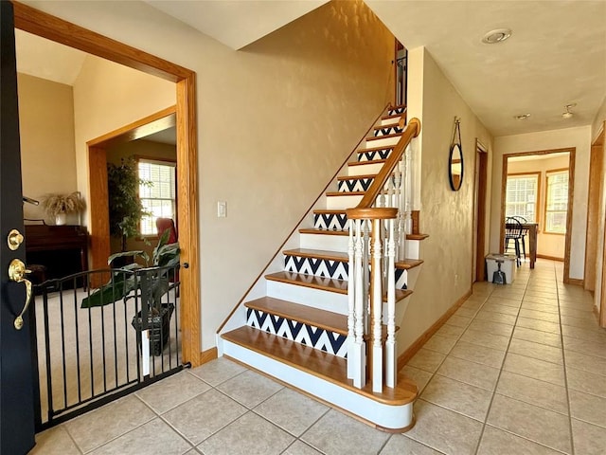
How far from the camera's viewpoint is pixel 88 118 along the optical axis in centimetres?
450

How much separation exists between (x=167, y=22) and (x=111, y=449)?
2.47 metres

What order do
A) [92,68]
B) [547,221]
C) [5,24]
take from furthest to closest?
[547,221] → [92,68] → [5,24]

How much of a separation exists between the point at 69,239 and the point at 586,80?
626 cm

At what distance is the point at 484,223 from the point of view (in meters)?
5.15

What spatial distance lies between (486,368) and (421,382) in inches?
22.5

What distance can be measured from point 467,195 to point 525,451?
3.04 m

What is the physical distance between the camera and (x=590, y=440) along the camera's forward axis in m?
1.61

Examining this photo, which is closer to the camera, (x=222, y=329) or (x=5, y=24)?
(x=5, y=24)

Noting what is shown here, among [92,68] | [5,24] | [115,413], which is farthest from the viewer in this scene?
[92,68]

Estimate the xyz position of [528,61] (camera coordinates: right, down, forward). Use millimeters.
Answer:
(1859, -1368, 2639)

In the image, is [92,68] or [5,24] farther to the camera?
[92,68]

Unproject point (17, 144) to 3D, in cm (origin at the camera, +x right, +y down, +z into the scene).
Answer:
(-127, -37, 142)

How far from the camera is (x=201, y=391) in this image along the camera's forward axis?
80.0 inches

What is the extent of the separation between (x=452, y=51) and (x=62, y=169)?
5.22 metres

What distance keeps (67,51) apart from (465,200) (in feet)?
18.3

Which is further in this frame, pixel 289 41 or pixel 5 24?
pixel 289 41

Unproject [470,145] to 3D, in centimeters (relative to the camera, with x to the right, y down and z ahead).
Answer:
(209, -103, 402)

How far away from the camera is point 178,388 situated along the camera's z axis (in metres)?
2.08

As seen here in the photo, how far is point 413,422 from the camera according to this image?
173 cm

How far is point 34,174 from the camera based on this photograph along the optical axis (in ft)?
14.7

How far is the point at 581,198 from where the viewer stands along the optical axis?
193 inches

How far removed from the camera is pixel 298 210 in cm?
323
